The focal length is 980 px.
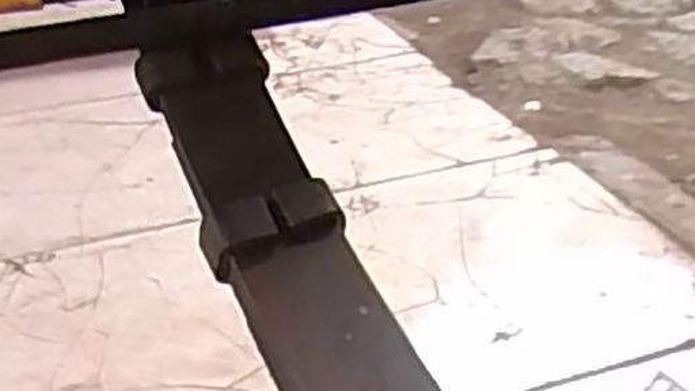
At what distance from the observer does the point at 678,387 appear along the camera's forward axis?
83.4cm

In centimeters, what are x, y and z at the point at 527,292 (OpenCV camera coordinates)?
(17.2, 9.3, 95.0)

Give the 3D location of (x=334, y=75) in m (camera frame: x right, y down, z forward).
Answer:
(-0.018, -0.165, 1.341)

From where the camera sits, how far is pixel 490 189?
3.593ft

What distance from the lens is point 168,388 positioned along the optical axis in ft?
2.728

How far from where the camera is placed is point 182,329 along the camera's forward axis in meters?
0.903

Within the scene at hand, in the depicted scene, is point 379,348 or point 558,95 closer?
point 379,348

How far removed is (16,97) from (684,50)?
36.02 inches

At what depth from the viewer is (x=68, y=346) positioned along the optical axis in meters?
0.876

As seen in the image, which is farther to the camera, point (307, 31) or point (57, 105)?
point (307, 31)

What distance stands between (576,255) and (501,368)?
181mm

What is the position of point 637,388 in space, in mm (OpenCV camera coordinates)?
(242, 162, 834)

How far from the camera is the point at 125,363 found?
0.860 metres

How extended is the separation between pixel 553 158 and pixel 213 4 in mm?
687

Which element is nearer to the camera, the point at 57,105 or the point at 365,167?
the point at 365,167

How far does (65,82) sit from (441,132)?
50.7cm

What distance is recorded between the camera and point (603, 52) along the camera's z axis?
1391 millimetres

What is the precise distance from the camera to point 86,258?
979mm

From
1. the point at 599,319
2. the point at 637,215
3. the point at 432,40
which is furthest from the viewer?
the point at 432,40

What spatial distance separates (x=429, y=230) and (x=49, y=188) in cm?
43.5

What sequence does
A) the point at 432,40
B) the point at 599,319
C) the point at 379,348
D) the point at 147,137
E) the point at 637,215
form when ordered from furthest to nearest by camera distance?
the point at 432,40, the point at 147,137, the point at 637,215, the point at 599,319, the point at 379,348

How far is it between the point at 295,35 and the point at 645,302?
688 millimetres

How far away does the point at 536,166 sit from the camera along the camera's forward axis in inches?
44.52
